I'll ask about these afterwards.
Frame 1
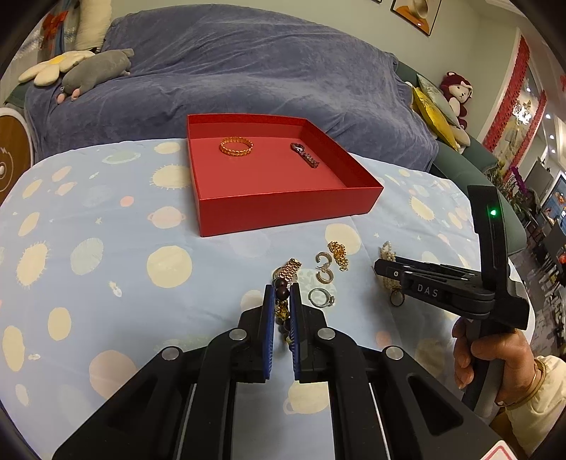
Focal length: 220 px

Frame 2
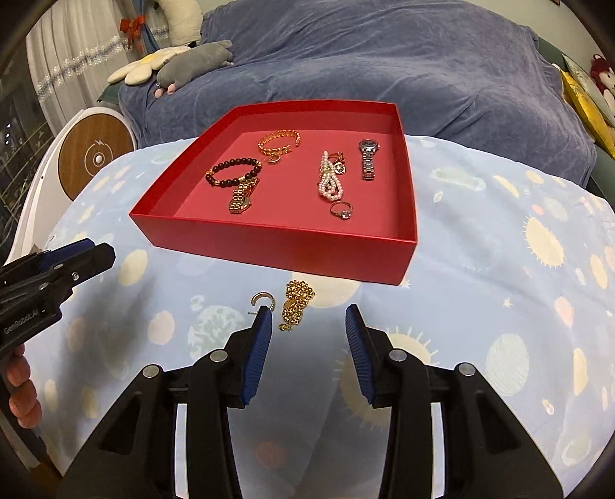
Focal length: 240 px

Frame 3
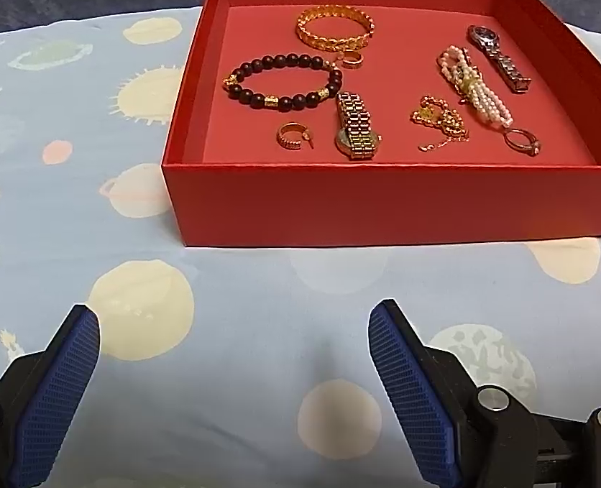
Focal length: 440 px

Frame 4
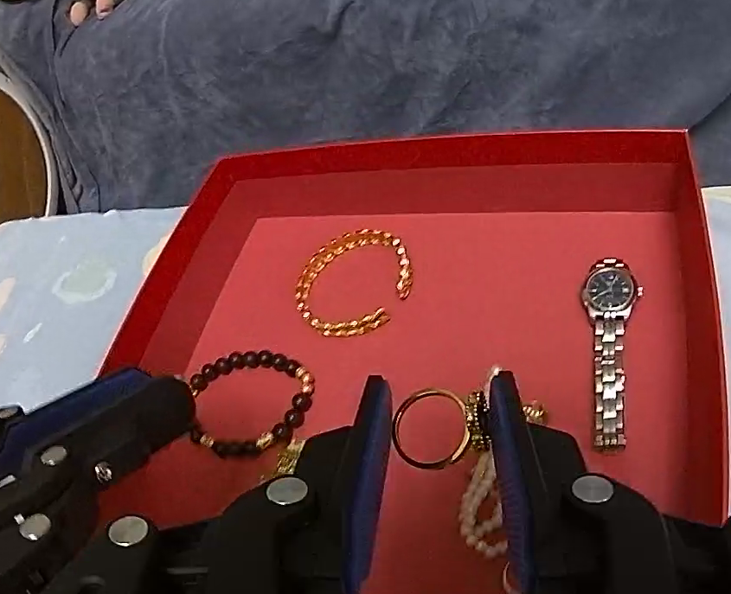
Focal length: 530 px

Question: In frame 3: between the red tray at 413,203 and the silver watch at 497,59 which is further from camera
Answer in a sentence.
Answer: Between the red tray at 413,203 and the silver watch at 497,59, the greater distance from the camera belongs to the silver watch.

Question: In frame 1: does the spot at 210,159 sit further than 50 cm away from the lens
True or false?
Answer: False

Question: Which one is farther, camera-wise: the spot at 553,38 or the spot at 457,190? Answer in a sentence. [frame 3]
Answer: Of the spot at 553,38 and the spot at 457,190, the one with the larger depth is the spot at 553,38.

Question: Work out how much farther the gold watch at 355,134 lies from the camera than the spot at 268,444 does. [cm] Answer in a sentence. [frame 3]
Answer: The depth of the gold watch at 355,134 exceeds that of the spot at 268,444 by 8.0 cm.

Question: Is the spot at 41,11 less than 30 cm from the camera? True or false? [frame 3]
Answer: False

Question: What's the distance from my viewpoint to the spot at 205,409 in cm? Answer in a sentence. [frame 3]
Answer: The camera is separated from the spot at 205,409 by 14.8 cm.

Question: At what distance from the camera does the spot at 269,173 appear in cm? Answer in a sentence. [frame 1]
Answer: The z-distance from the camera to the spot at 269,173 is 31.7 cm.

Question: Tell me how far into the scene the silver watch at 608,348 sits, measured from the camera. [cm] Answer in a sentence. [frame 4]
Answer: From the lens, the silver watch at 608,348 is about 19.0 cm away.

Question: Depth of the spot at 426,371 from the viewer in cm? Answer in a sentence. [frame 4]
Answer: In camera coordinates, the spot at 426,371 has a depth of 22.0 cm.

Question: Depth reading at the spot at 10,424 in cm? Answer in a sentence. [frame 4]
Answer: The scene depth at the spot at 10,424 is 12.7 cm.

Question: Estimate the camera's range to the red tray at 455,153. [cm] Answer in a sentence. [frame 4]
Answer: Along the camera's viewing axis, the red tray at 455,153 is 23.1 cm out.

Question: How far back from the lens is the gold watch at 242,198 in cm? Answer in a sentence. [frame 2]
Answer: The gold watch at 242,198 appears at a camera distance of 22.4 cm.

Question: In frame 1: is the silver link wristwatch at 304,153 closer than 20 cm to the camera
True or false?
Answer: False

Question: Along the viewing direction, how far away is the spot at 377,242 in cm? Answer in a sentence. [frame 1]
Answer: Measured from the camera, the spot at 377,242 is 27.6 cm away.

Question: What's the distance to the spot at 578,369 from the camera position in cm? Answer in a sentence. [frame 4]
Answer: Seen from the camera, the spot at 578,369 lies at a depth of 19.4 cm.

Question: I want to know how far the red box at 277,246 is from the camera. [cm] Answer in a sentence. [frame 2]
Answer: Along the camera's viewing axis, the red box at 277,246 is 15.5 cm out.

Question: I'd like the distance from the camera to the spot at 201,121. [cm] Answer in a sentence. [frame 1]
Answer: The spot at 201,121 sits 32.2 cm from the camera.

